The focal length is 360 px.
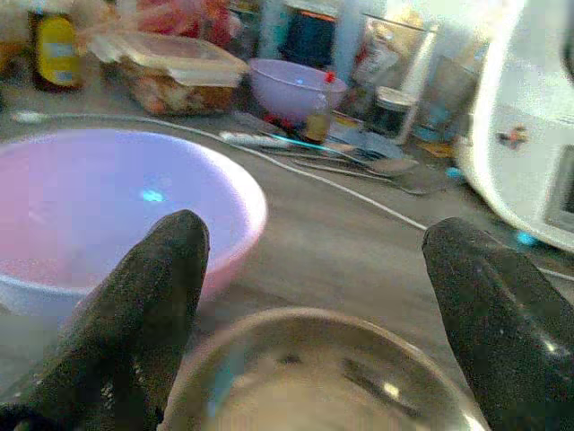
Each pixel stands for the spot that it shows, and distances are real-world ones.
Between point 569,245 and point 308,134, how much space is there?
0.28m

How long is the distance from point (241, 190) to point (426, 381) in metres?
0.13

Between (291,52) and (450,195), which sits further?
(291,52)

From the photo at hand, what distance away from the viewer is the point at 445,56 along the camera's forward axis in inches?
20.97

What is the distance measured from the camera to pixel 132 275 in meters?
0.07

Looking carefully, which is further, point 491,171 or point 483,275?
point 491,171

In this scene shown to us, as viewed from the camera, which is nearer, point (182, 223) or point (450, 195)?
point (182, 223)

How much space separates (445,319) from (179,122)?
38.4 centimetres

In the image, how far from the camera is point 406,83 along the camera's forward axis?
540mm

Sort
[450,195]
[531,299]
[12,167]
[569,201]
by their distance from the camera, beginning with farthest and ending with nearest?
[450,195]
[569,201]
[12,167]
[531,299]

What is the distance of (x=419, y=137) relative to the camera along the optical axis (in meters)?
0.58

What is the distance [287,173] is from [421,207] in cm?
13.9

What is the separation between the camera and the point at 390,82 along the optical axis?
54.5 cm

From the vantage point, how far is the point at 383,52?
54.2 cm

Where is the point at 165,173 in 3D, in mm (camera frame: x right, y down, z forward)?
(-76, -22, 228)

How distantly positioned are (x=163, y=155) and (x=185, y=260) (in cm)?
16.6

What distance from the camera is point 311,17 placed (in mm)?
558

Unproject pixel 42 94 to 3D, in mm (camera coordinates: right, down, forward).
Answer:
(-264, -123, 390)

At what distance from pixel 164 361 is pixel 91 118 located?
374 mm

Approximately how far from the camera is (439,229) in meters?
0.09

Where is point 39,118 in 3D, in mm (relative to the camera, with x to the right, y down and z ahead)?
(-233, -84, 341)

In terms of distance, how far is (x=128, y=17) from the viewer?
46.7 centimetres

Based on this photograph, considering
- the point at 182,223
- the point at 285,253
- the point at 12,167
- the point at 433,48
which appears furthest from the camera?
the point at 433,48
